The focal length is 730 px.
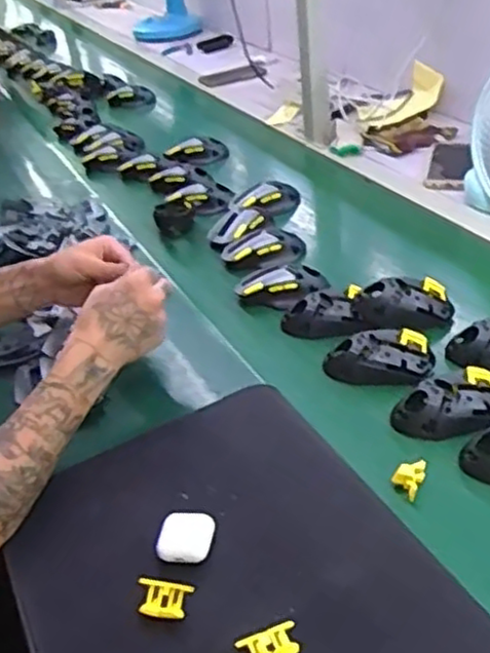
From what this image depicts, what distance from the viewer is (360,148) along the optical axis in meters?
1.359

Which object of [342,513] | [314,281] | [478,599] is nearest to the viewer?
[478,599]

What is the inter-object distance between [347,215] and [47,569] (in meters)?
0.961

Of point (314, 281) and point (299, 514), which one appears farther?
point (314, 281)

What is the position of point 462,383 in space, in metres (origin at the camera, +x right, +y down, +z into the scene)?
(0.218, 0.057, 0.721)

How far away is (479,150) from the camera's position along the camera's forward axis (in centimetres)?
106.5

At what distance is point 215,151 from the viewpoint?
1.422m

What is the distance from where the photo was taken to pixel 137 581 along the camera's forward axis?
1.906ft

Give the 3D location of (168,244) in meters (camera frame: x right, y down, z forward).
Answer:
(-0.121, -0.130, 1.176)

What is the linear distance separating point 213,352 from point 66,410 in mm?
205

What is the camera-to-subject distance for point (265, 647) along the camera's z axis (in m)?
0.521

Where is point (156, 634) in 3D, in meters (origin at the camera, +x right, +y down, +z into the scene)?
(-0.068, 0.238, 0.554)

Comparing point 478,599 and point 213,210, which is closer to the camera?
point 478,599

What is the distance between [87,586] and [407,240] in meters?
0.895

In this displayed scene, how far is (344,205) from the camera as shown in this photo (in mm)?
1394

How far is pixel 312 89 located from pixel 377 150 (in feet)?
0.534

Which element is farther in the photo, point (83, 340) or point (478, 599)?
point (83, 340)

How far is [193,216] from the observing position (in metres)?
1.162

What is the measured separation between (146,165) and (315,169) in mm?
330

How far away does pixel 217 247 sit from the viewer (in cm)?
110.5

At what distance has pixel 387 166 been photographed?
4.275ft

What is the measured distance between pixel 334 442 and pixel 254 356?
186 millimetres

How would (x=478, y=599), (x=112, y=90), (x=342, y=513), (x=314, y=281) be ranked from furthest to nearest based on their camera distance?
(x=112, y=90), (x=314, y=281), (x=342, y=513), (x=478, y=599)
